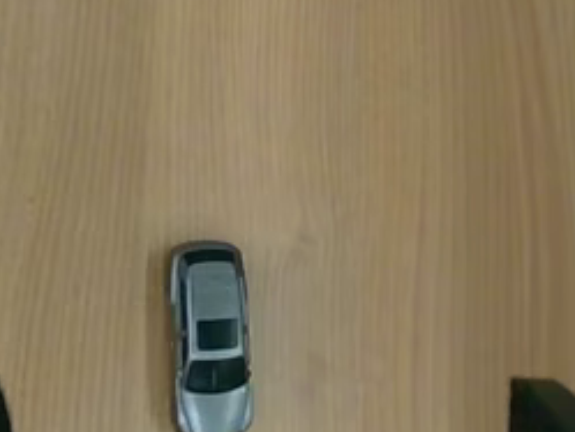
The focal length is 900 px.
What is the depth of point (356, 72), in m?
0.365
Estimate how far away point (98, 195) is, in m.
0.310
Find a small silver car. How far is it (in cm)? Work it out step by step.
Pixel: (208, 285)
Edges: (177, 344), (248, 340)
Span in the image = √((248 − 177)² + (344 − 340)²) = 71 px
Actual span ≈ 2.4 cm
Distance = focal length × actual span ÷ span in the image = 900 × 2.4 ÷ 71 = 30.4 cm
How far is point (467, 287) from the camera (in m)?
0.368
